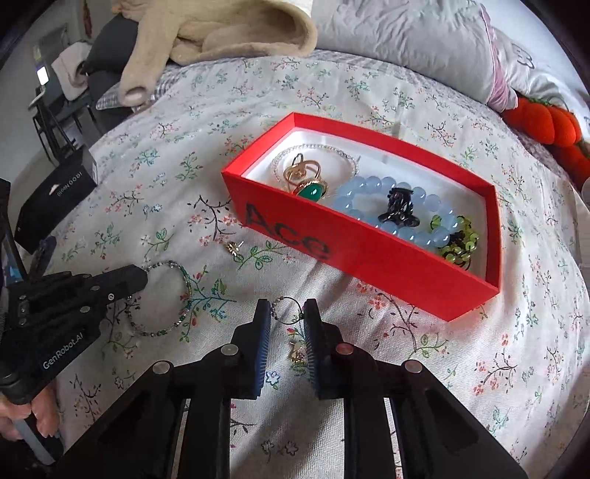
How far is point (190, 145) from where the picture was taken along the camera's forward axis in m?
0.24

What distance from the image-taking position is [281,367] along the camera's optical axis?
0.12m

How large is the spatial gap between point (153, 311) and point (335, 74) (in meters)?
0.44

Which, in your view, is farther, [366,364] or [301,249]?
[301,249]

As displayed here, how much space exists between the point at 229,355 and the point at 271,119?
0.30m

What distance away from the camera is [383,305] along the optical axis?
0.439 feet

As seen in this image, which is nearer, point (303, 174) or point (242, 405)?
point (242, 405)

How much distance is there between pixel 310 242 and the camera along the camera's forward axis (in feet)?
0.48

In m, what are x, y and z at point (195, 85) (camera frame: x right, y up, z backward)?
(-0.231, 0.406, -0.421)

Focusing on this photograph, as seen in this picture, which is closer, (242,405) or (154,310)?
(242,405)

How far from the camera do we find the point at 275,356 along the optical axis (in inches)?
5.01

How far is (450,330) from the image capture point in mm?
117

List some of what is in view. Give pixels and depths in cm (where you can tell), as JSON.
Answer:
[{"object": "hoop earring", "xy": [290, 311]}, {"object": "small gold stud earring", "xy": [233, 247], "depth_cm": 16.8}, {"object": "green stone", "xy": [310, 190], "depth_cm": 12.8}, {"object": "pale blue bead bracelet", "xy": [371, 195]}, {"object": "red box", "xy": [369, 254], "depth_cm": 11.9}, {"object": "black hair clip", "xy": [399, 207], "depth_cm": 11.7}]

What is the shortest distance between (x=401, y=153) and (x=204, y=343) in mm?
194

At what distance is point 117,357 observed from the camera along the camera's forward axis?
115mm

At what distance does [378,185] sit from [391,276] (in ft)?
0.20

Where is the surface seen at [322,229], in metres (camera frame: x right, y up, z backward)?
(0.019, 0.011, -0.126)

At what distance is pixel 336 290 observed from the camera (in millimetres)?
147
